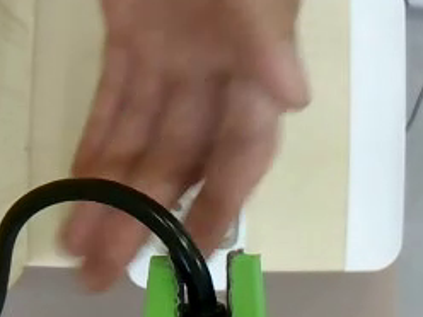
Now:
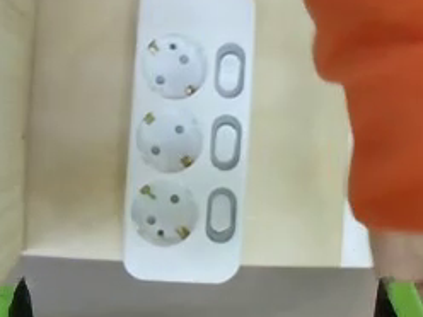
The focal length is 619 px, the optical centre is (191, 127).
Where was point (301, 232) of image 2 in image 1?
[305, 237]
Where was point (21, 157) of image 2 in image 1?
[23, 168]
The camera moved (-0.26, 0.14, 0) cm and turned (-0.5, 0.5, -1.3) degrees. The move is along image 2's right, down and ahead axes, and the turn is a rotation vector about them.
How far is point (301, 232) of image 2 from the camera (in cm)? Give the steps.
In image 1: (305, 237)
Lens distortion: small
Without the rotation = (305, 237) rotated by (0.5, -0.5, 1.3) degrees = (297, 234)
Disparity in x = 297 - 301 = -4 px, too small to triangulate
Estimated depth ≈ 39.7 cm
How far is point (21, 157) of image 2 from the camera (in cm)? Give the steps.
In image 1: (23, 168)
Lens distortion: too large to triangulate
Estimated depth ≈ 36.2 cm
